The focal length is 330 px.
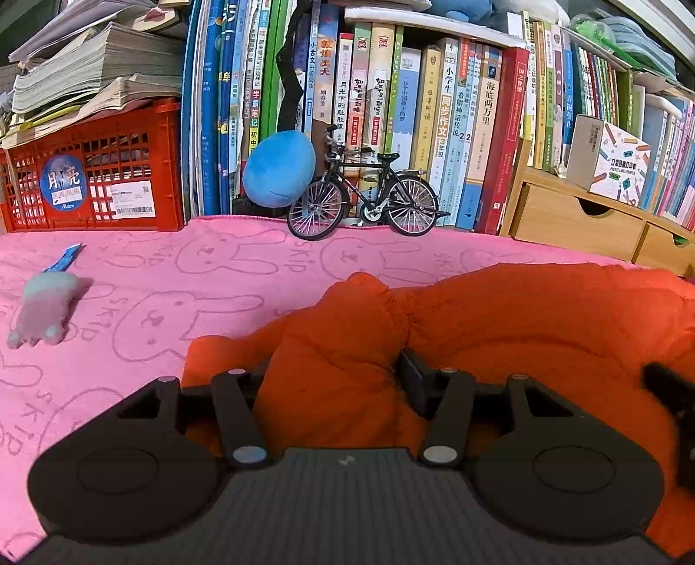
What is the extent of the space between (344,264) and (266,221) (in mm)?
102

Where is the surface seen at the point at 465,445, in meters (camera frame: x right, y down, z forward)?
(0.026, 0.036, 0.062)

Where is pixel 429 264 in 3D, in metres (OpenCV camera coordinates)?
(0.074, -0.015, 0.285)

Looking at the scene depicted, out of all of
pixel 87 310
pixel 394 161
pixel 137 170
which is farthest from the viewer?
pixel 394 161

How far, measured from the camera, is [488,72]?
27.1 centimetres

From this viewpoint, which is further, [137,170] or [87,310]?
[137,170]

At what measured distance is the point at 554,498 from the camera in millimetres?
39

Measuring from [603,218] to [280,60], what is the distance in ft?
1.343

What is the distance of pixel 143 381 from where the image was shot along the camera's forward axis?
146mm

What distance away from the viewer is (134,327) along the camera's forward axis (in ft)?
0.588

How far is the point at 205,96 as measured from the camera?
0.253 m

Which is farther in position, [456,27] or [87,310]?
[456,27]

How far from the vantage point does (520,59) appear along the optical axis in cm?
23.5

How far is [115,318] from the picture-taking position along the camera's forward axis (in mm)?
183

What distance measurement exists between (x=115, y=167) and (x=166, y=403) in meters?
0.317

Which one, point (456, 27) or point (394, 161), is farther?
point (394, 161)

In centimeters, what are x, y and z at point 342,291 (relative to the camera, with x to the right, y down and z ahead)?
(-0.2, 0.4, 14.6)

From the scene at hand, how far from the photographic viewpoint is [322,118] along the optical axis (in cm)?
30.0

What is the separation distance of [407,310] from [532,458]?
103 millimetres

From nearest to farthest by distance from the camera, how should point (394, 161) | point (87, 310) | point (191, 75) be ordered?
1. point (87, 310)
2. point (191, 75)
3. point (394, 161)

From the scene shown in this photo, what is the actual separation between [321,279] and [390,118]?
0.193 meters

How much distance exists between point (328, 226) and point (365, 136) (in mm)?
108

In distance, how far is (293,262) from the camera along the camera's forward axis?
267 millimetres
